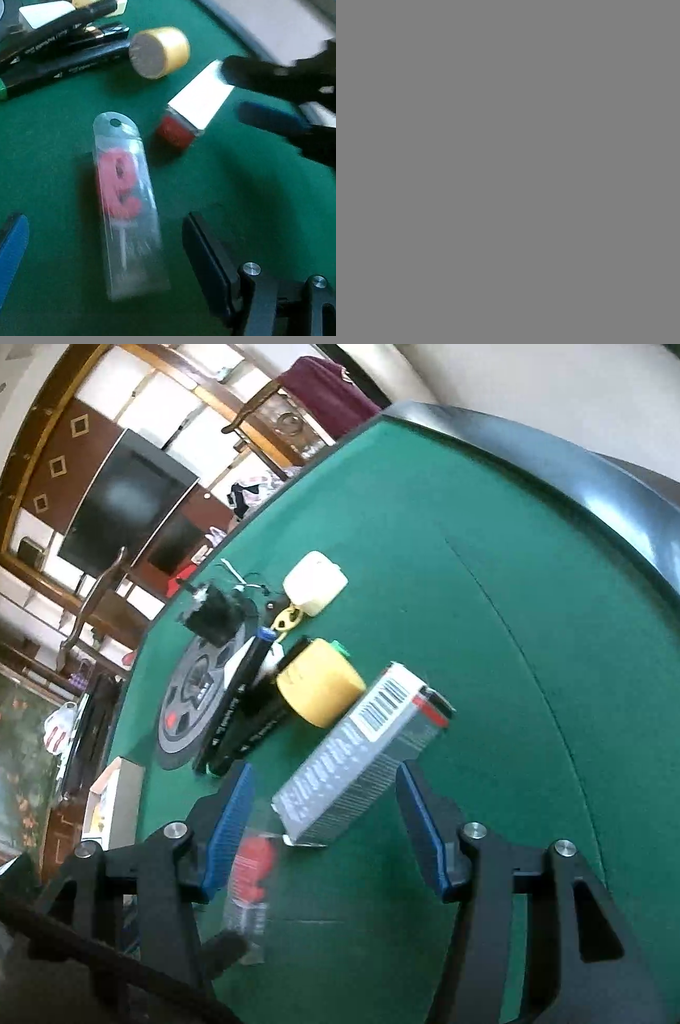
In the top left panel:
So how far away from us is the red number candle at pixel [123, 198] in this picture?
13.0 centimetres
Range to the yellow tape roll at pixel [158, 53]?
17.8 centimetres
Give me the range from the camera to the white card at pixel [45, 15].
16.9 centimetres
